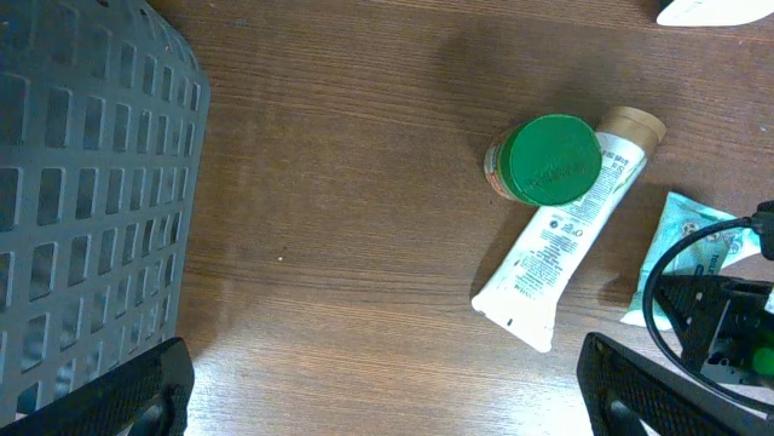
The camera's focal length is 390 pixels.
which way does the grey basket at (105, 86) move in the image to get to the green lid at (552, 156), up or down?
down

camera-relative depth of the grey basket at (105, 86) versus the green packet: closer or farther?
closer

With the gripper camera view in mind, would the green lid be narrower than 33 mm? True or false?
false

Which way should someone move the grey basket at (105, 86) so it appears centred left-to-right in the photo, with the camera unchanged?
right

